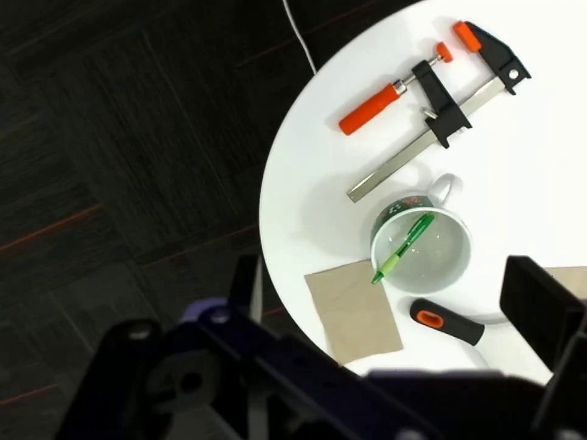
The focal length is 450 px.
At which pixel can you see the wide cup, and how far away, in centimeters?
(390, 214), 52.2 centimeters

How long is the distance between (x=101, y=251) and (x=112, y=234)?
8.4 cm

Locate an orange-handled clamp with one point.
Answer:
(443, 119)

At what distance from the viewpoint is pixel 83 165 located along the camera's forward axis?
141.6 centimetres

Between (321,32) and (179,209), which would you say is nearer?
(321,32)

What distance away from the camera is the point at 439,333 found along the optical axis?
0.659 metres

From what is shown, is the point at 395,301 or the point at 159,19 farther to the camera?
the point at 159,19

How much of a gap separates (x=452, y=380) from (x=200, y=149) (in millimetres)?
1322

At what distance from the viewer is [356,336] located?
681 millimetres

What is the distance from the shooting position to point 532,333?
0.139 meters

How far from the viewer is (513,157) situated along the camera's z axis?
0.561 metres

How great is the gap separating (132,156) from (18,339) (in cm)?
91.9

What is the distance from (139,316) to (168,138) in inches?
26.40

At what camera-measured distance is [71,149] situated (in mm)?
1398

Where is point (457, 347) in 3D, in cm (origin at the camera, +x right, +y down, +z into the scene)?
(24.4, 19.0, 66.6)

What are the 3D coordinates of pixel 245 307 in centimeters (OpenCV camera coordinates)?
(-1.3, 2.4, 12.5)

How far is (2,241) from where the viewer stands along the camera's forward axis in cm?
155.8

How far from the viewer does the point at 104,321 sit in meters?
1.640

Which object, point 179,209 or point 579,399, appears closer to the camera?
point 579,399

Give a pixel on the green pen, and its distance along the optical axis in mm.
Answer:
(405, 247), 537 mm
